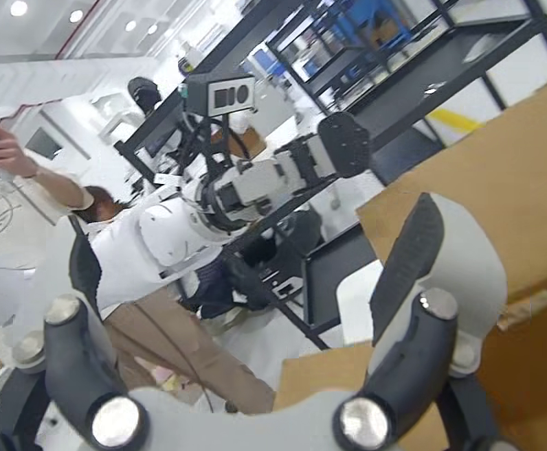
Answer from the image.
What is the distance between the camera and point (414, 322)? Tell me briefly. Looks like 7.7 centimetres.
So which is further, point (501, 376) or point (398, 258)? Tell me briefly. That would be point (501, 376).
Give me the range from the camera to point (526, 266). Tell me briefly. Roughly 24.2 centimetres from the viewpoint.
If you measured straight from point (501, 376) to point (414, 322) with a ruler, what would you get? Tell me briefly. Close to 27.0 centimetres.
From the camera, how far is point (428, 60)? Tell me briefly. It's 74.8 centimetres away.
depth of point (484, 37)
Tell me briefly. Point (484, 37) sits about 60.5 centimetres away.
